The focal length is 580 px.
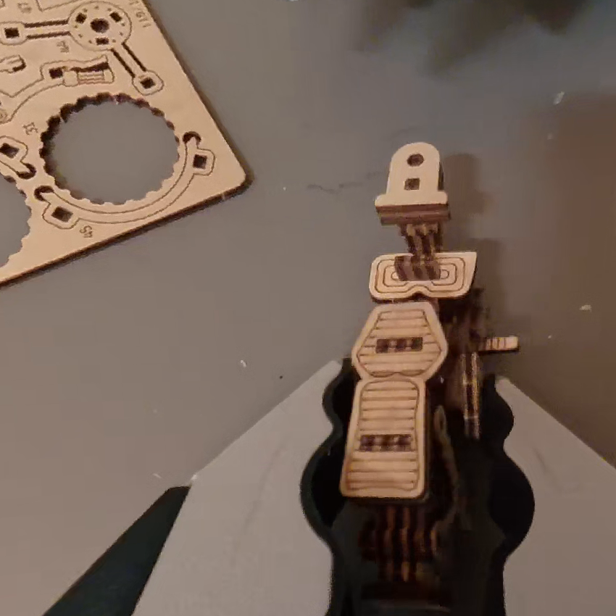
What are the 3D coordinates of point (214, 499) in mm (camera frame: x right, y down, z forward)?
(-14, 31, 93)

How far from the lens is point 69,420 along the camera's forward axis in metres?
0.15

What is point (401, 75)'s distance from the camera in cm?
19.5

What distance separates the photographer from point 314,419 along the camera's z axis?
111mm

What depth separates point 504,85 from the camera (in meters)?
0.19

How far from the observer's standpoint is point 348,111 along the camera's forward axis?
7.47 inches

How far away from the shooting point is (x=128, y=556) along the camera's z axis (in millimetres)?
84

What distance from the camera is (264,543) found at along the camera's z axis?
82mm

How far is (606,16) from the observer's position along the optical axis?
0.675 ft

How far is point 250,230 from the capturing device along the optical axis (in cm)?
17.3
